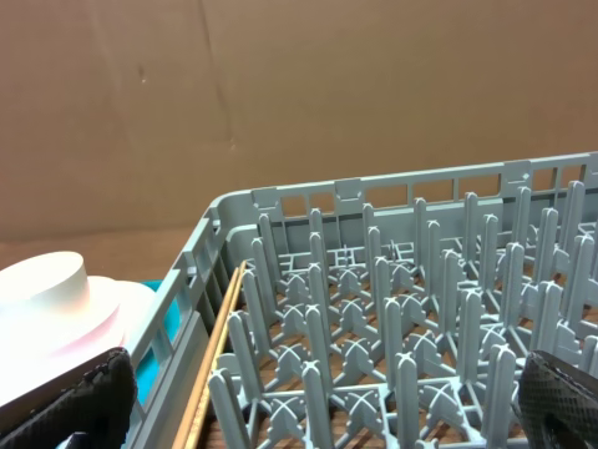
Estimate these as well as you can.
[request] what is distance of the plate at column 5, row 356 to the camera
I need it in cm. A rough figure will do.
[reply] 34 centimeters.
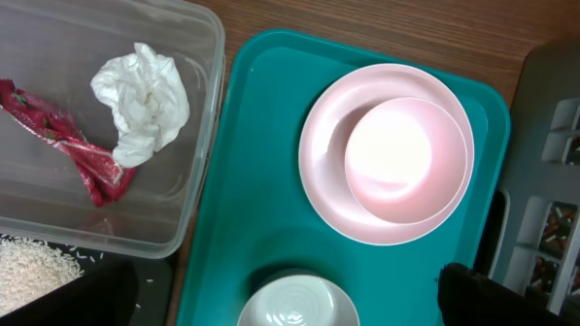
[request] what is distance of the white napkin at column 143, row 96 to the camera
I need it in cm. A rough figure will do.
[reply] 27 centimeters.
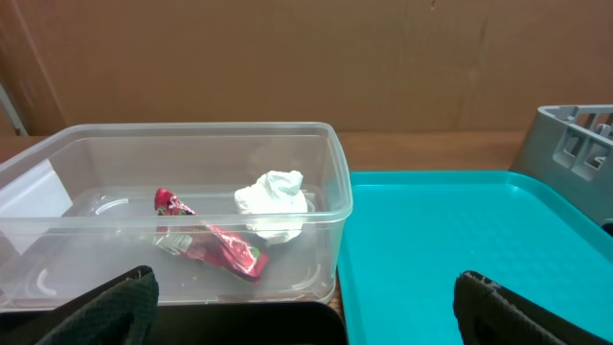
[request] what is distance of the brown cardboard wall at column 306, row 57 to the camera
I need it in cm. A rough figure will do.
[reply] 56 centimeters.
